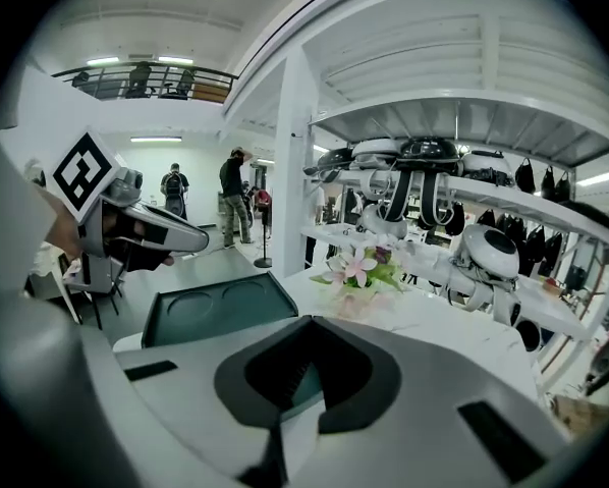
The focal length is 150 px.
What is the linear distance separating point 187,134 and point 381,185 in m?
4.868

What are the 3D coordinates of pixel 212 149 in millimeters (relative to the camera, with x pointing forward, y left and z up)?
(3512, 2550, 2574)

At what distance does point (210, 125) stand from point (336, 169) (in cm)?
346.8

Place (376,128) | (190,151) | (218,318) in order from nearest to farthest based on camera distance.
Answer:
(218,318) → (376,128) → (190,151)

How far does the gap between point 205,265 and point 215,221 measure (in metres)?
2.572

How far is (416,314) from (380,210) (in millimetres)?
529

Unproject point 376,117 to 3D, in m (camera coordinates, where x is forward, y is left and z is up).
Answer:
(0.761, -0.449, 0.813)

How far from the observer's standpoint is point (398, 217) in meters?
0.643

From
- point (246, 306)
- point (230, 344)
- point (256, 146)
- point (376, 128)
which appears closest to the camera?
point (230, 344)

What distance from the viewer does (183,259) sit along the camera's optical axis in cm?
213.4

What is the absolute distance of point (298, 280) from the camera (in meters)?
0.466

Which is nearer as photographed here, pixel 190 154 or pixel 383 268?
pixel 383 268

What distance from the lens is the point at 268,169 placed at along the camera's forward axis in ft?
16.808

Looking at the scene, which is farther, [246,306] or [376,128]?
[376,128]

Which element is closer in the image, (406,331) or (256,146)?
(406,331)

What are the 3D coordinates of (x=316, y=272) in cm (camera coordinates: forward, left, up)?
(51.6, -3.9, -9.7)

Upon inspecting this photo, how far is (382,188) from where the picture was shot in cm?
69.0

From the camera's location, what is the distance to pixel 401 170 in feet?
1.914

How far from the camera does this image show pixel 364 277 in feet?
0.889

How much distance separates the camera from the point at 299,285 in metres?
0.441

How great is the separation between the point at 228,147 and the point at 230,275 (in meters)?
3.848

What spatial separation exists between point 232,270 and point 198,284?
0.527 m

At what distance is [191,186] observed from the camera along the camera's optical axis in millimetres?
3496
